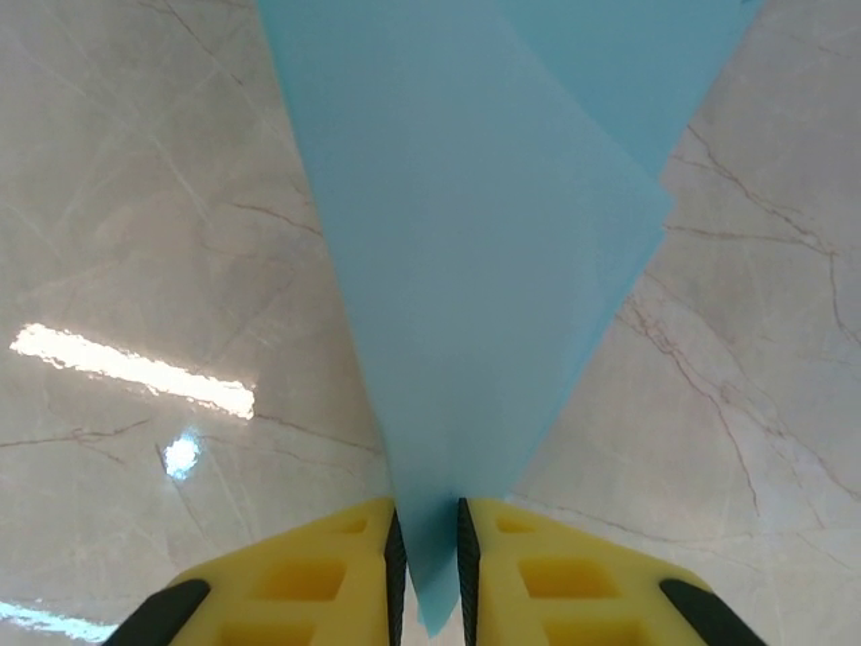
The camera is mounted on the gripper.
- what is distance of the blue paper at (482, 160) to the camera
- 0.10 m
- Calculate the gripper-frame translation, excluding approach, that aligns the gripper with the blue paper at (482, 160).
- 0.01 m right / 0.06 m up
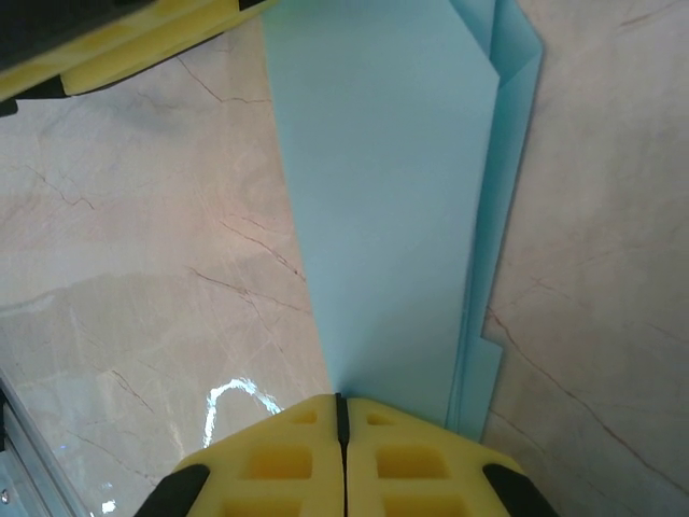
- what is distance of the blue paper at (383, 85) to the camera
- 0.08 m
- Calculate the gripper-frame translation, excluding approach, that aligns the gripper with the blue paper at (383, 85).
- 0.01 m right / 0.07 m up
